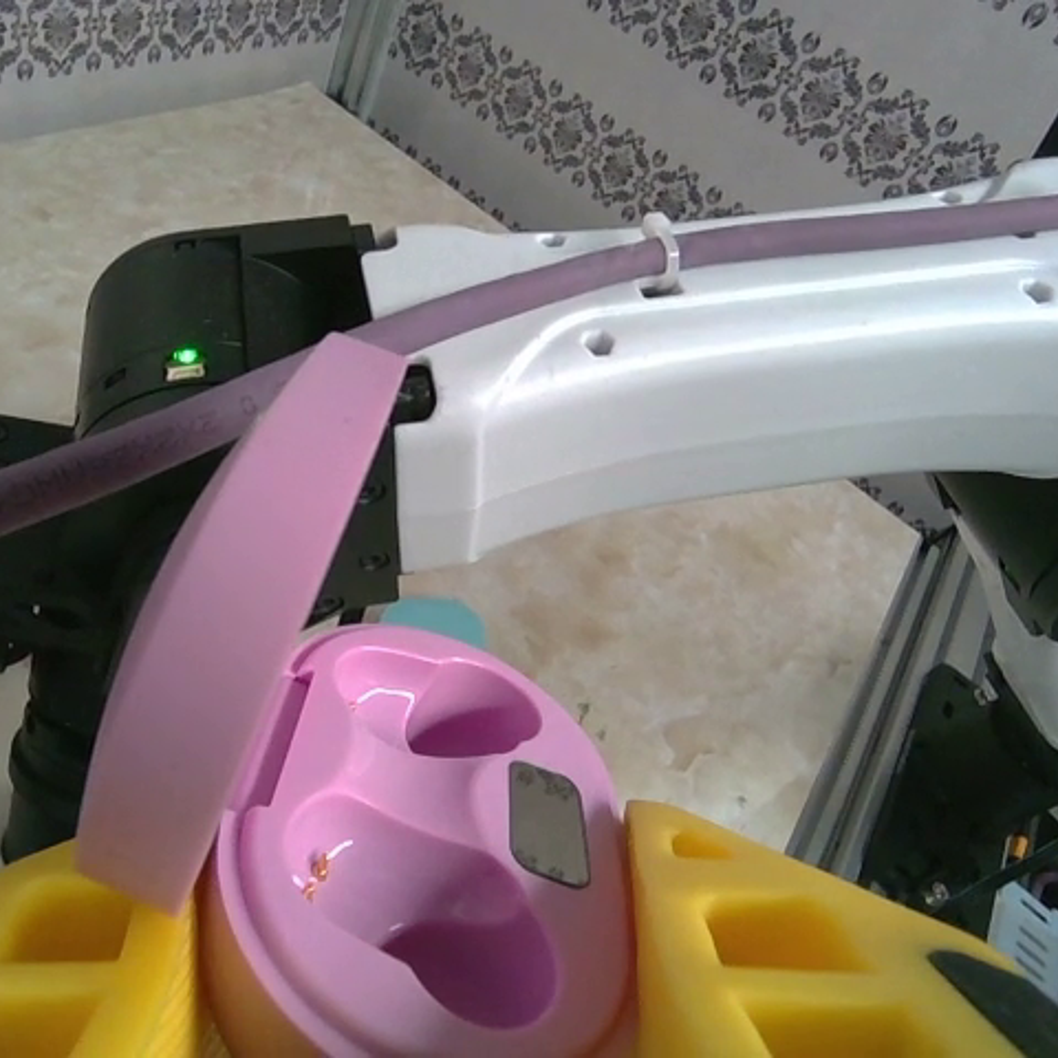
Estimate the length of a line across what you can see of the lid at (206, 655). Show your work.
True size ≈ 5.0 cm
Edge pixels: (113, 887), (337, 335)
Apparent size = sqrt((337 - 113)^2 + (887 - 335)^2) = 596 px
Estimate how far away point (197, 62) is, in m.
0.743
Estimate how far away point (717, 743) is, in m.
0.495
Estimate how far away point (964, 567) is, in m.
0.696
